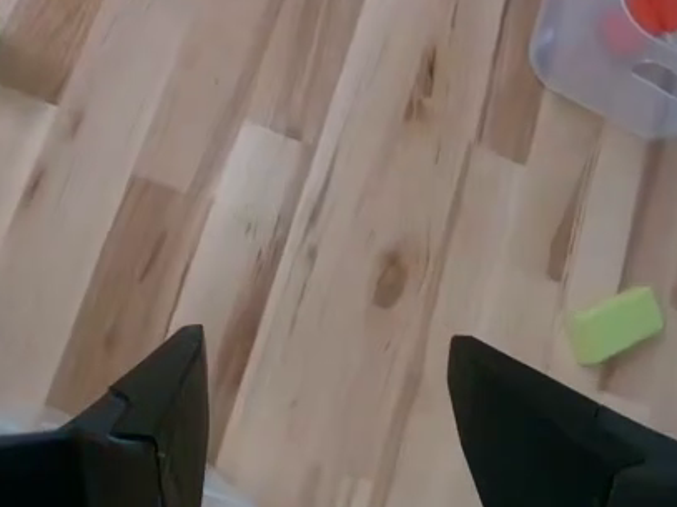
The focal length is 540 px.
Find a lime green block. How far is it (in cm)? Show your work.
Pixel: (619, 323)
Endpoints: (571, 345), (658, 307)
Span in the image = √((658 - 571)² + (345 - 307)²) = 95 px
Real span ≈ 6.3 cm
Distance from the camera = focal length × real span / span in the image = 540 × 6.3 / 95 = 35.8 cm
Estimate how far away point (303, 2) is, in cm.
31.2
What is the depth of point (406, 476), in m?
0.306
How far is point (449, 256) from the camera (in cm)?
32.4
